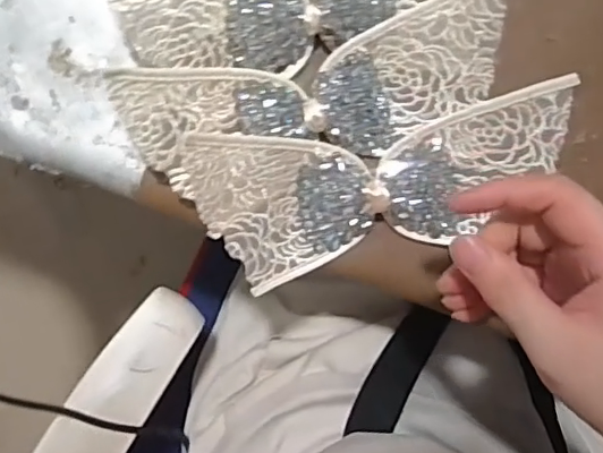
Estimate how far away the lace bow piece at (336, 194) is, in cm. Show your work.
Edge pixels: (192, 194), (566, 134)
Physical size ≈ 21.2 cm
Size in the image = √((566 - 192)² + (194 - 134)²) = 379 px
Focal length ≈ 630 px
Distance from the camera = focal length · physical size / size in the image = 630 · 21.2 / 379 = 35.2 cm
